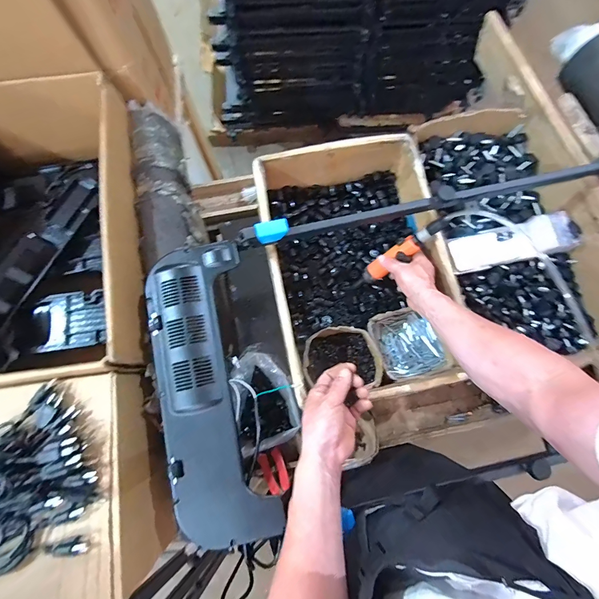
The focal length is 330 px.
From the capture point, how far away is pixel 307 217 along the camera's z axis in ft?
2.591

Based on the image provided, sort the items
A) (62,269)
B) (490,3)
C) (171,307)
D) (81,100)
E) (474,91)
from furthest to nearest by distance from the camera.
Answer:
(474,91) > (490,3) > (81,100) > (62,269) > (171,307)

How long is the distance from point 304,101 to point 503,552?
5.354 feet

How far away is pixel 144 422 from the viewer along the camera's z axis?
0.605 meters

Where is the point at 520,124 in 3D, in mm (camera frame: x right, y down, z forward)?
(529, -420, 792)

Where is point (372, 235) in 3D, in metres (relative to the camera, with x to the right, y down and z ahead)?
(0.171, -0.150, 0.776)

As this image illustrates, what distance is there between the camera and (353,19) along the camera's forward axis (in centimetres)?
117.1

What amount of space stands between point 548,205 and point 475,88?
3.055 feet

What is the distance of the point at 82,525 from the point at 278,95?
5.201 ft

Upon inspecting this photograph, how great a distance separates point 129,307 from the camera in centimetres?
59.6

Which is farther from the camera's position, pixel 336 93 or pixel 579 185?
pixel 336 93

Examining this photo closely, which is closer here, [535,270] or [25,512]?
[25,512]

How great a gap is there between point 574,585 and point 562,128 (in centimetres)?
83.2

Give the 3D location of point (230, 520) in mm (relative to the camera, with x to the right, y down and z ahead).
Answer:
(-105, 338, 506)

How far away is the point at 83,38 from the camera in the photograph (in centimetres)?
58.0

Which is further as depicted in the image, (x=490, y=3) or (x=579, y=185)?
(x=490, y=3)

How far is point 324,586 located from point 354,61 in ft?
5.229

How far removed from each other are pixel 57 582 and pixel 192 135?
4.020 feet

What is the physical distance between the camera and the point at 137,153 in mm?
688

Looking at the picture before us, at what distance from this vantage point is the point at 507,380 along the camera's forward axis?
17.46 inches

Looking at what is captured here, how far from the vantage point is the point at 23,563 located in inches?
19.20

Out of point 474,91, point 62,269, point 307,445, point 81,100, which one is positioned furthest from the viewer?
point 474,91

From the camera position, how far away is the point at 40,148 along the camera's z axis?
2.705 feet
